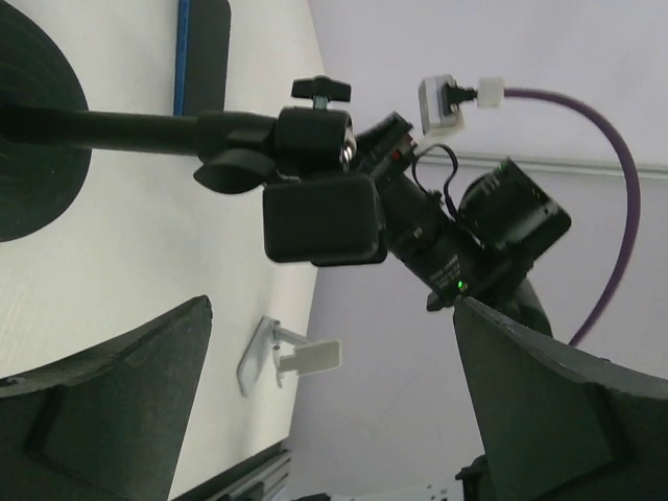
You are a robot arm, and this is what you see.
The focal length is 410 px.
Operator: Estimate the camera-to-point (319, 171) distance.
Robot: 6.0 inches
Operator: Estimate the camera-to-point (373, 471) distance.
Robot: 33.7 inches
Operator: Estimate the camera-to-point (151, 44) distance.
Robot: 11.7 inches
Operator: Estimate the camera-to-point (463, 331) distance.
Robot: 5.4 inches
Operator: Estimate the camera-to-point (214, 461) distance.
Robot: 19.5 inches
